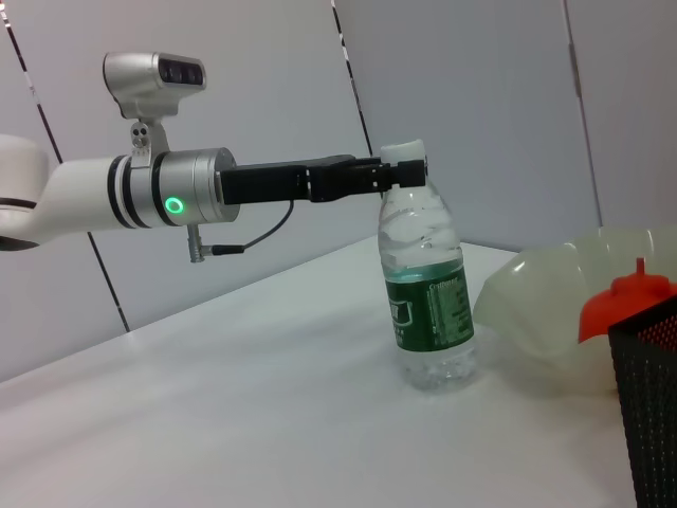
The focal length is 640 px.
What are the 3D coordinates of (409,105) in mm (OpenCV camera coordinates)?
(82, -191, 814)

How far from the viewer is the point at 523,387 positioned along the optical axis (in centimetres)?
45.6

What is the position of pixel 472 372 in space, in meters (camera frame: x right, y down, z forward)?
(0.095, 0.087, 0.481)

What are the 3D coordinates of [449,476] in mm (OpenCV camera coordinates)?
(61, 131, 382)

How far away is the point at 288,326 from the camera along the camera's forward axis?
27.19 inches

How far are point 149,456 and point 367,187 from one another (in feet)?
0.878

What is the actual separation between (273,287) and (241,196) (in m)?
0.393

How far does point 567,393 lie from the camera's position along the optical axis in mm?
434

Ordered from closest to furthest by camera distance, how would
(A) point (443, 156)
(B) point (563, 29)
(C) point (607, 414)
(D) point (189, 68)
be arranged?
(C) point (607, 414) < (D) point (189, 68) < (B) point (563, 29) < (A) point (443, 156)

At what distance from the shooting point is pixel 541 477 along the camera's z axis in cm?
36.2

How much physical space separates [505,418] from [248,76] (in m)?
0.593

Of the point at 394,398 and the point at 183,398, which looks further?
the point at 183,398

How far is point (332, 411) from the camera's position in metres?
0.492

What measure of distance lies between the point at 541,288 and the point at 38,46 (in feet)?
2.025

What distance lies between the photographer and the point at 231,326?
2.420ft

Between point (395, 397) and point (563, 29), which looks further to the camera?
point (563, 29)

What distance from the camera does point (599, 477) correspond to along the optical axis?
0.350 metres

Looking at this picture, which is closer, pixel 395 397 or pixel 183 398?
pixel 395 397

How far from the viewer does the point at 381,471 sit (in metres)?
0.404

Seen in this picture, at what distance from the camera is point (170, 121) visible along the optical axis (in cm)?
81.7

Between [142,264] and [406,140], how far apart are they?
1.250ft

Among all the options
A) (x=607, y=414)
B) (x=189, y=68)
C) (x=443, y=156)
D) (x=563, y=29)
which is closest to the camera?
(x=607, y=414)
